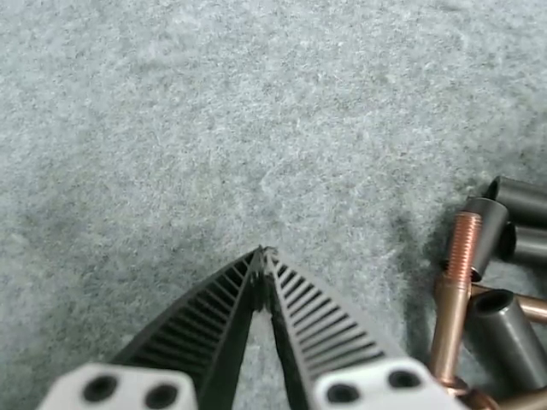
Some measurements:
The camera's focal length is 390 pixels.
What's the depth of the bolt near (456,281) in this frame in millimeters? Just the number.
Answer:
152
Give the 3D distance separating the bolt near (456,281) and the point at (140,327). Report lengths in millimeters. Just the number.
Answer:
136
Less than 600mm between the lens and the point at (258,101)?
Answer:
yes
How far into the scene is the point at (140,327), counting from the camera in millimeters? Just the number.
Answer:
175
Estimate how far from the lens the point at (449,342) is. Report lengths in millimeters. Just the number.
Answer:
148
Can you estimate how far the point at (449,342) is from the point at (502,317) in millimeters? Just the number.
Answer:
22
